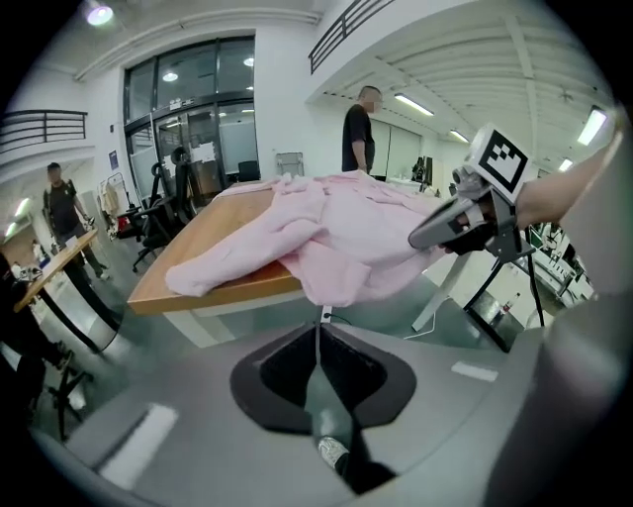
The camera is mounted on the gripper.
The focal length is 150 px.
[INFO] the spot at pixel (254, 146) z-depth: 3141 millimetres
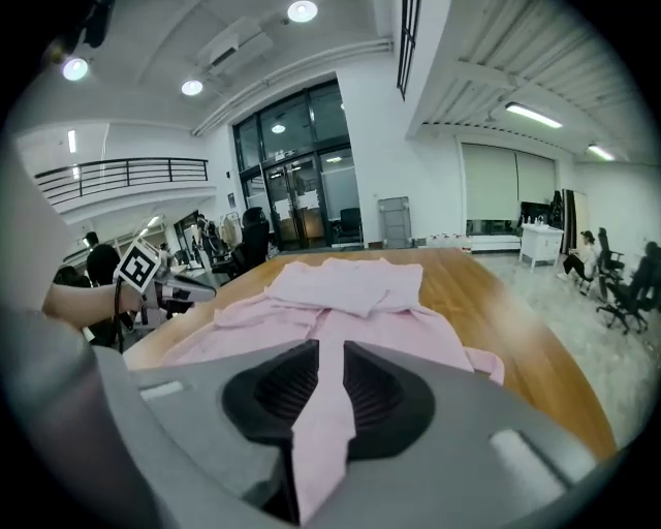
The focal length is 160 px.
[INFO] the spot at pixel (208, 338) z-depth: 287 millimetres
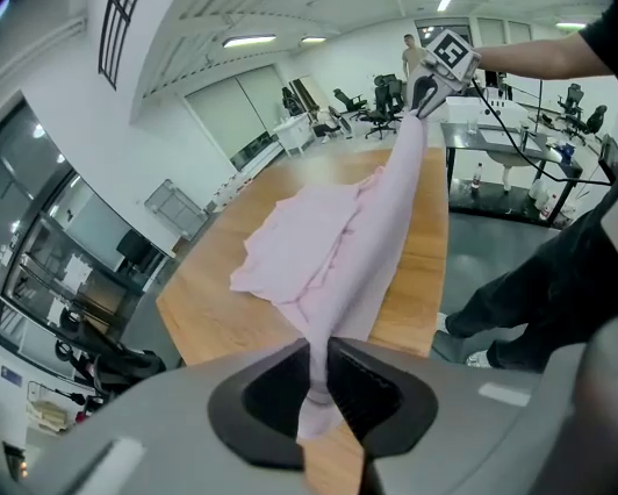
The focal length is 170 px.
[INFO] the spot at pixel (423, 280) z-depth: 286 millimetres
